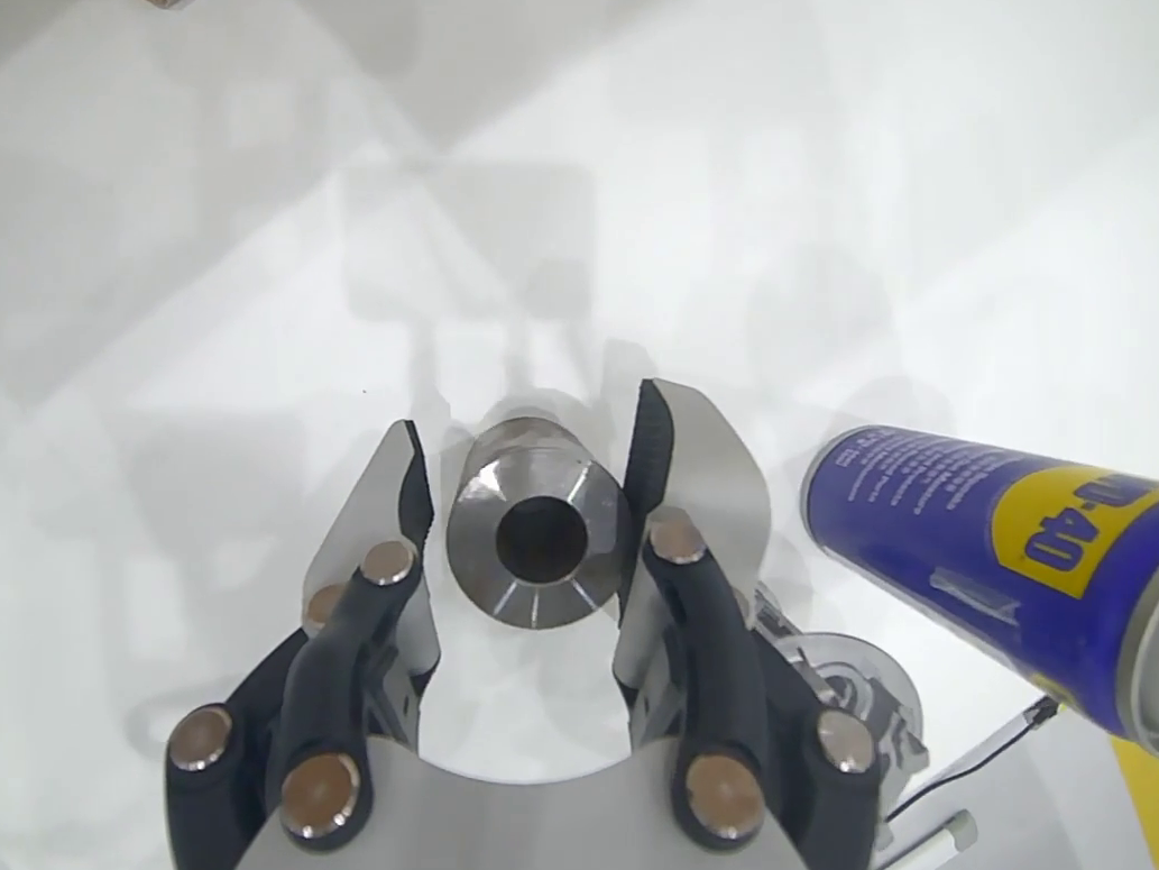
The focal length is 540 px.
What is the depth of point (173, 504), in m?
0.15
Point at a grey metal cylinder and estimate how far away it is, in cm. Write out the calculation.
Position in the image: (536, 525)
Opposite edges: (453, 503), (623, 545)
Size in the image = √((623 - 453)² + (545 - 503)²) = 175 px
Actual size ≈ 3.5 cm
Depth = focal length × actual size / size in the image = 540 × 3.5 / 175 = 10.8 cm
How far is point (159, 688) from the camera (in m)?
0.16
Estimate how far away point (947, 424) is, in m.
0.16
